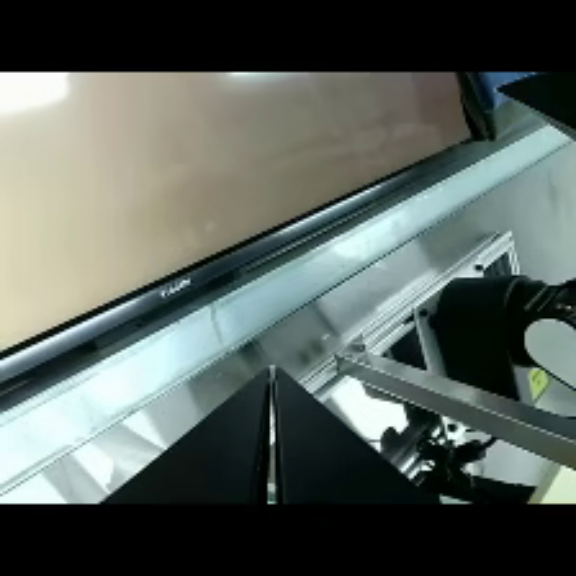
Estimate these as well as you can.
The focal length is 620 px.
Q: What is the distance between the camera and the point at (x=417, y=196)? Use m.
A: Approximately 0.65 m
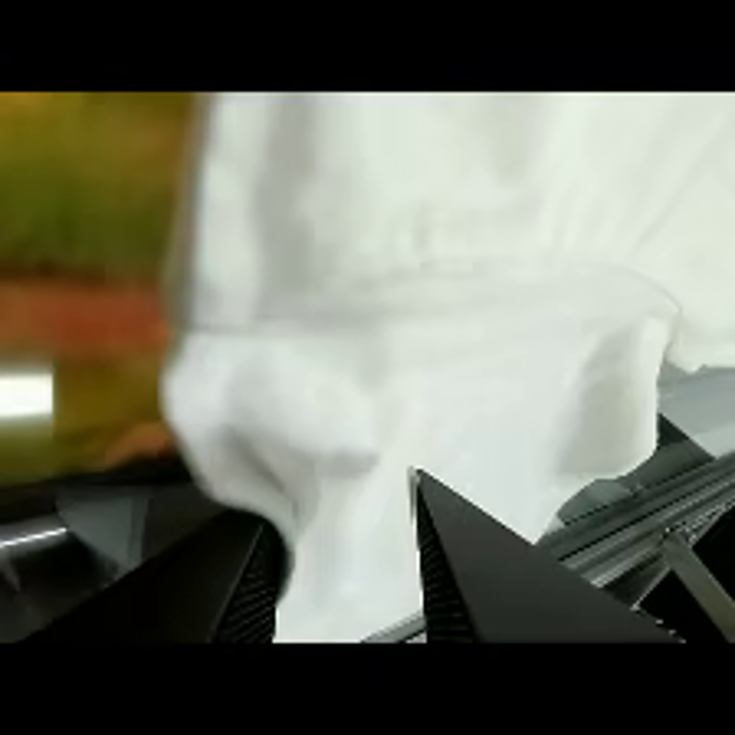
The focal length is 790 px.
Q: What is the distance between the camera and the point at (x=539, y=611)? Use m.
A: Approximately 0.12 m
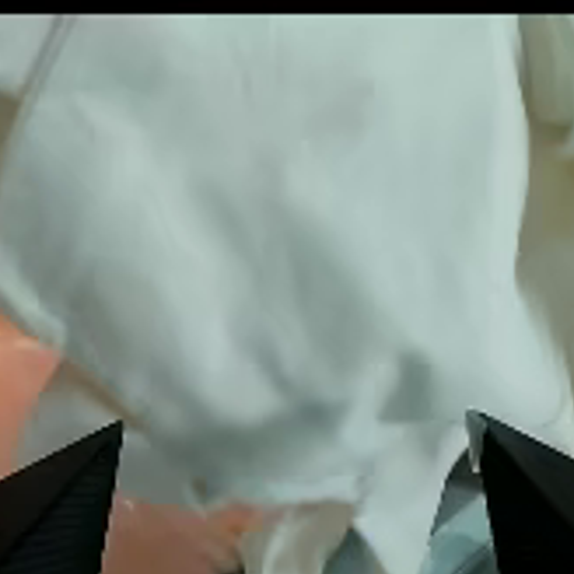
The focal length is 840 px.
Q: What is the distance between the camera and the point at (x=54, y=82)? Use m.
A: Approximately 0.19 m
